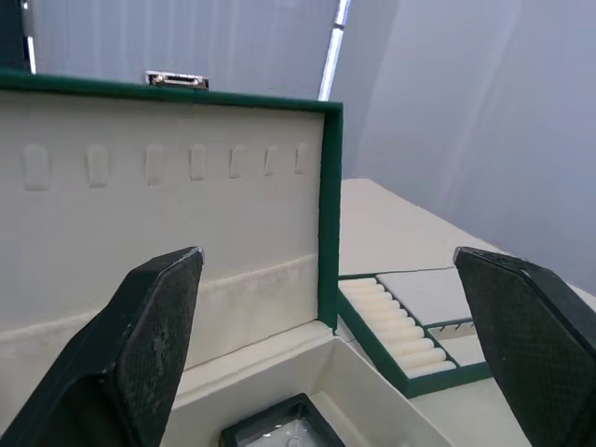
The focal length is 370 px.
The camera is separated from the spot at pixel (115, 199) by 6.8 in.
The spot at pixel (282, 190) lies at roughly 9.3 in from the camera.
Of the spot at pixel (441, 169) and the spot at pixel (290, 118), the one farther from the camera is the spot at pixel (441, 169).
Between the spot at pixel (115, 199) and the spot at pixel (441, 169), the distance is 34.6 in.
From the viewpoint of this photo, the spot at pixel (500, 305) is 3.1 in away.
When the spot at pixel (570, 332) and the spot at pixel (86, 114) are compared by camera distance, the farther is the spot at pixel (86, 114).
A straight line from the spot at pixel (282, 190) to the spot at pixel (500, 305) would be 6.7 in long.
